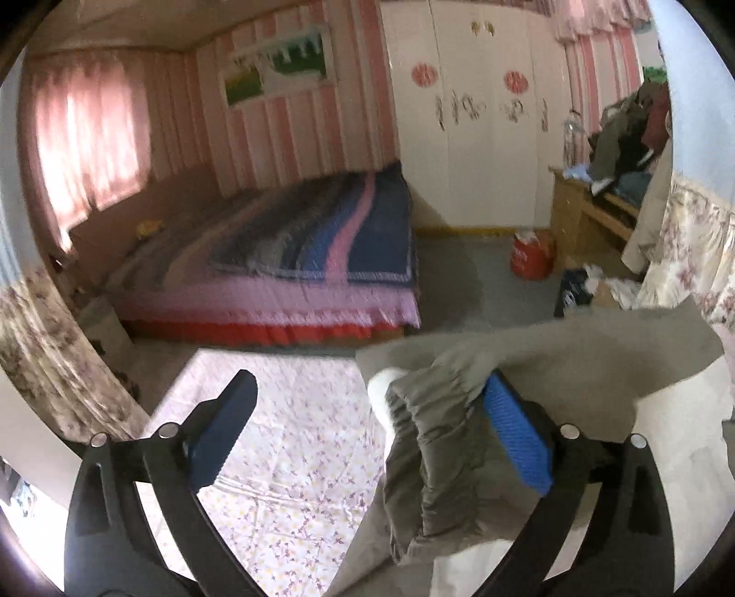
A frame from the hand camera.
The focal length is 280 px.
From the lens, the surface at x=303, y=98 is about 2.324 m away.
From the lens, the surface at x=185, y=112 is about 2.266 m away.
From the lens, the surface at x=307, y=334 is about 1.292 m away.
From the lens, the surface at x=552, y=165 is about 1.849 m away.
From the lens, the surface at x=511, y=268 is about 1.833 m away.
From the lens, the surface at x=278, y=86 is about 2.251 m away.
